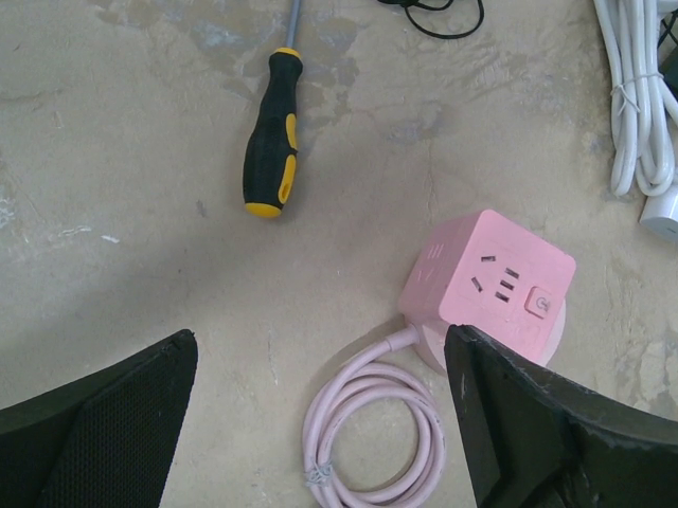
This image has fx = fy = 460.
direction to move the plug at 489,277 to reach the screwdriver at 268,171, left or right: left
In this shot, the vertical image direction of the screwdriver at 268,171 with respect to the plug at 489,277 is up.
